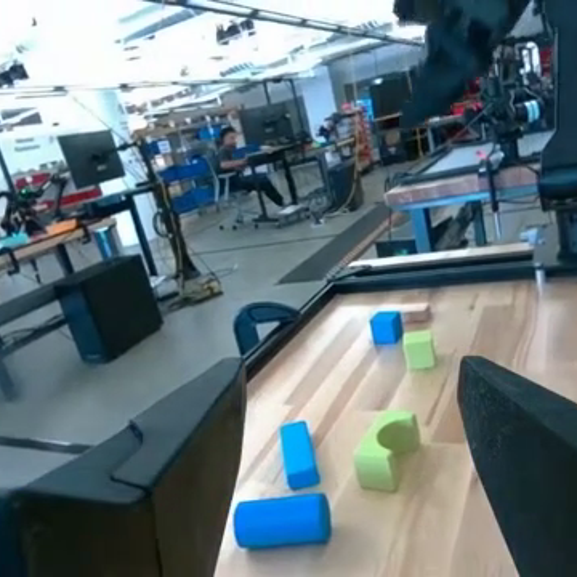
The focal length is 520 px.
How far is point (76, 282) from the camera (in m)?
3.41
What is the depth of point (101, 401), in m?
2.93
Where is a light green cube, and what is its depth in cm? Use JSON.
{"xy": [390, 441], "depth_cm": 41.2}
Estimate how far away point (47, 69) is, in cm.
500.1
